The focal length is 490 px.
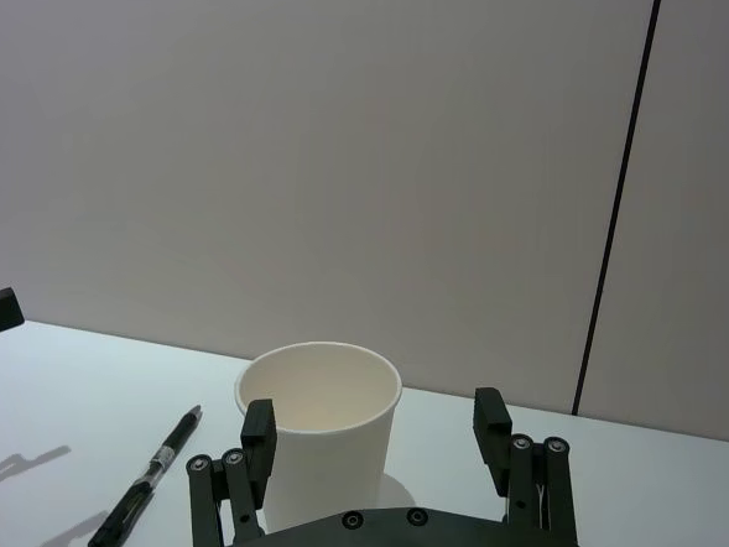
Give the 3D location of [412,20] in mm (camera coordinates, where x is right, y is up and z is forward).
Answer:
(34, 179, 341)

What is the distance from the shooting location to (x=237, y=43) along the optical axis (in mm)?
382

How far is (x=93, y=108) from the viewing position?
0.440m

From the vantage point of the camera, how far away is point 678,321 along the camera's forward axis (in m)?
0.365

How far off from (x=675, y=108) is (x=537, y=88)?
0.287 ft

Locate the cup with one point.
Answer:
(323, 430)

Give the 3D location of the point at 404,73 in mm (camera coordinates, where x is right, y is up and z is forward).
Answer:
(29, 147, 356)

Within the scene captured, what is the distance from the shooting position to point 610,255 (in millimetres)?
362

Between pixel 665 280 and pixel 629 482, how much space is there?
149 mm

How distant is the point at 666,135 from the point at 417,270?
0.658 ft

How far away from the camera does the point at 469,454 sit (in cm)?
37.7

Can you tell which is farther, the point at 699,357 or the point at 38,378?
the point at 38,378

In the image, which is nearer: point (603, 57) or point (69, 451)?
point (603, 57)

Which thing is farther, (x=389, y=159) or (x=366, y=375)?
(x=389, y=159)

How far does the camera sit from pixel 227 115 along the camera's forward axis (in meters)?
0.407

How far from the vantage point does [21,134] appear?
472 mm

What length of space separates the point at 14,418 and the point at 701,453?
1.834 ft

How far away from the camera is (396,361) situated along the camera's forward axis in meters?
0.451
